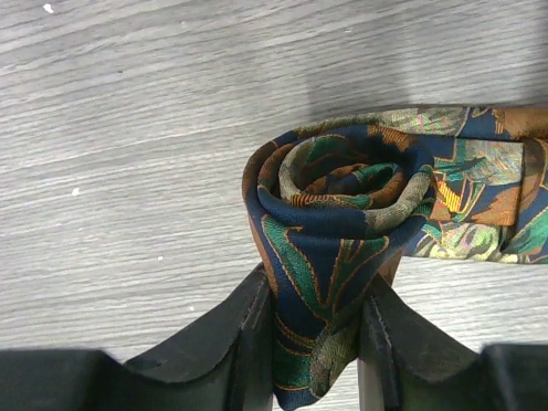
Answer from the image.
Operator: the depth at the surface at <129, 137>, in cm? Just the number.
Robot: 19.7
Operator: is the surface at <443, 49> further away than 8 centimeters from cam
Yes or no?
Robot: Yes
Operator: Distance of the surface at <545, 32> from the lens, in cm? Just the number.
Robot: 15.3
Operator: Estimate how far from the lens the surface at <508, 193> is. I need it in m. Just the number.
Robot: 0.165
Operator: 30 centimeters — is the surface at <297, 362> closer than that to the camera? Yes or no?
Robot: Yes
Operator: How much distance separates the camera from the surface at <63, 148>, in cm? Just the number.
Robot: 20.5
